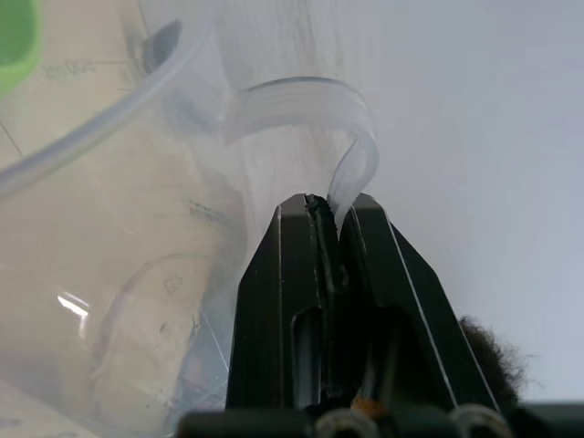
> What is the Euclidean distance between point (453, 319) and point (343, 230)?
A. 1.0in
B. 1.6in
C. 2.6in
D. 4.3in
A. 1.0in
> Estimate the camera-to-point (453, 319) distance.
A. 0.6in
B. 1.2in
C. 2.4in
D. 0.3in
C. 2.4in
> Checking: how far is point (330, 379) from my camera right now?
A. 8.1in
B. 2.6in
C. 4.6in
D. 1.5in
B. 2.6in
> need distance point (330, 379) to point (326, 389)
0.1in
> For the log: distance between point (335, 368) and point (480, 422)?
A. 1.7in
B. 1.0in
B. 1.0in
